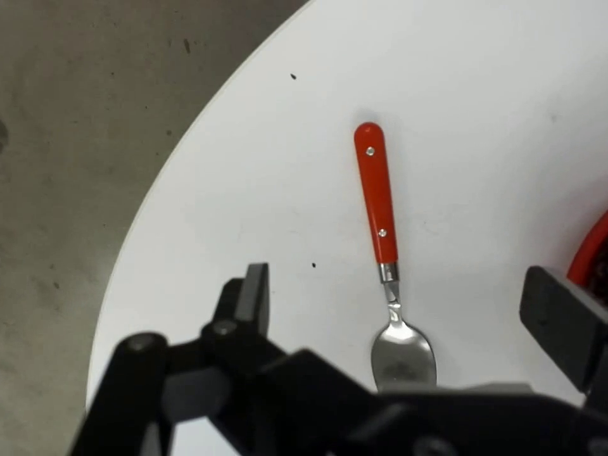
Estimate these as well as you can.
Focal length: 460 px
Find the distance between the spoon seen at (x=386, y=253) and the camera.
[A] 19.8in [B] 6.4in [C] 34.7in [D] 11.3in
D
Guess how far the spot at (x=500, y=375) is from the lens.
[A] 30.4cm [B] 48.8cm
A
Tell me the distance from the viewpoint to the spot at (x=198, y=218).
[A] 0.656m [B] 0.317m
B
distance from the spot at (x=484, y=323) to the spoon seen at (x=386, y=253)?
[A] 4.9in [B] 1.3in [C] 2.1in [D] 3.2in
D
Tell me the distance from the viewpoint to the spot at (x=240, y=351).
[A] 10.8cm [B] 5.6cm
A
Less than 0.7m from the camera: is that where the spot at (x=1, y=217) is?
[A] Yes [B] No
B
